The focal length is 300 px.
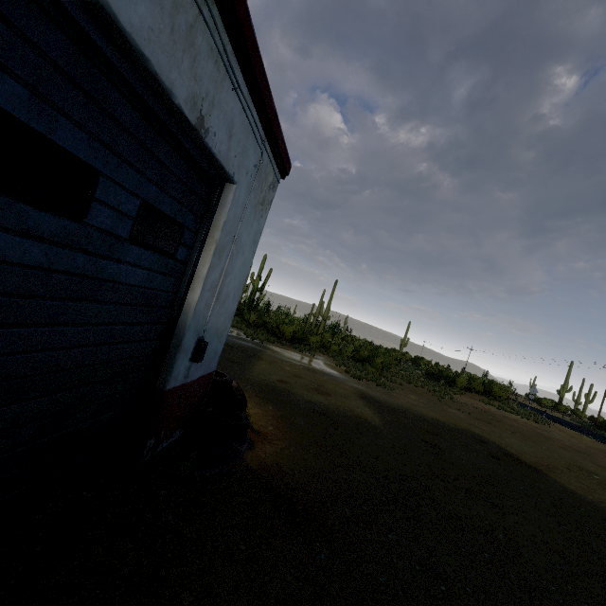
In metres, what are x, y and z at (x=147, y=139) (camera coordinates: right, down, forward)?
(-1.12, -1.17, 2.17)

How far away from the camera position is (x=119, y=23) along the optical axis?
1.54 metres

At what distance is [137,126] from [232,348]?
12.1 m

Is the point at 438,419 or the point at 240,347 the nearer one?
the point at 438,419

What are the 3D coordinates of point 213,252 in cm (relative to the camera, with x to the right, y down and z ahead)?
(-99, -56, 335)

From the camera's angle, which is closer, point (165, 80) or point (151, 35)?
point (151, 35)

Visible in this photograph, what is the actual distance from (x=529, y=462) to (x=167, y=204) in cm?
1345

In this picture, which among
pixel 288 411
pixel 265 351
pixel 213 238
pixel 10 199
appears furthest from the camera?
pixel 265 351

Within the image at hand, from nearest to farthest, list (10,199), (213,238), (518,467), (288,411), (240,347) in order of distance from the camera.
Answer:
(10,199) < (213,238) < (288,411) < (518,467) < (240,347)

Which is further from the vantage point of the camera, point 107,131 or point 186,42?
point 186,42

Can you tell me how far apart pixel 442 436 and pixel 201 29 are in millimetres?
11597

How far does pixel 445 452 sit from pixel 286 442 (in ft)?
17.8

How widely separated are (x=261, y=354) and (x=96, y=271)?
13.0 metres

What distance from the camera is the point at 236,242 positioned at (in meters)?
3.87

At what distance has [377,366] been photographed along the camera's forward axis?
23.0m

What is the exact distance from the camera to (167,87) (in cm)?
197

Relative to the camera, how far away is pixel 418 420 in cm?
1110

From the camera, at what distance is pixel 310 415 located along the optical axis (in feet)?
24.7

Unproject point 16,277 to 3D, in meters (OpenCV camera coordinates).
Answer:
(-1.53, -0.13, 1.62)

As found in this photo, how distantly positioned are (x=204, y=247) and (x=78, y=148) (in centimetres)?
165

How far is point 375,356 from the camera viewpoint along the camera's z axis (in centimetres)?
2506

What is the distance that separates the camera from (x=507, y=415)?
22.5 m

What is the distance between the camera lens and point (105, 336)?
2395 millimetres
